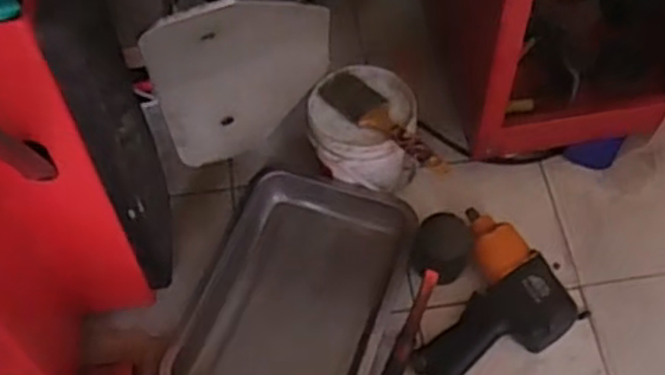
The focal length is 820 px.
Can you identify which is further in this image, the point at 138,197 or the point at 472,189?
the point at 472,189

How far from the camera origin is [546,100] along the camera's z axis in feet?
3.425

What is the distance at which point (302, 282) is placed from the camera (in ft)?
3.327

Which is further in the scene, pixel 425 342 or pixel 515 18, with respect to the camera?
pixel 425 342

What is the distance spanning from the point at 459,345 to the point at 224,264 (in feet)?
0.983

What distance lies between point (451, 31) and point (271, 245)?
35.5cm

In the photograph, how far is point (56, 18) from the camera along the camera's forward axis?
583 millimetres

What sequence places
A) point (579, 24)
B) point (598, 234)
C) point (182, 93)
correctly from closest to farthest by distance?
point (182, 93) → point (598, 234) → point (579, 24)

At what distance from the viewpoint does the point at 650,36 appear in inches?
44.12

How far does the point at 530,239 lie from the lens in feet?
3.345

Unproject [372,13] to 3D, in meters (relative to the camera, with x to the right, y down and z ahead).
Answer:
(0.061, -0.267, 1.263)

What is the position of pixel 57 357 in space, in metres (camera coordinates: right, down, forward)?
(-0.289, 0.180, 0.886)

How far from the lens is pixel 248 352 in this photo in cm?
94.1

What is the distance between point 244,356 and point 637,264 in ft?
1.610

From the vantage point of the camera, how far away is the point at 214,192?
1089 millimetres

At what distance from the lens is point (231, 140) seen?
867mm

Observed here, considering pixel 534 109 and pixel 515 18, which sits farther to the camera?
pixel 534 109

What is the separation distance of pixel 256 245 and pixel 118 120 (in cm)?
36.7

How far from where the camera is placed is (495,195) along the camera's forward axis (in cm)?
106.1

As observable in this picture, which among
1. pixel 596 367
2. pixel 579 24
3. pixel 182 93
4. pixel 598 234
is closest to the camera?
pixel 182 93

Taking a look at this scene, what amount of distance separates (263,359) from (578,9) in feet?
2.163

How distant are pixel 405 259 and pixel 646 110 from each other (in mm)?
350

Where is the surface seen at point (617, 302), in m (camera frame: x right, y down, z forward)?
(0.343, 0.138, 0.971)
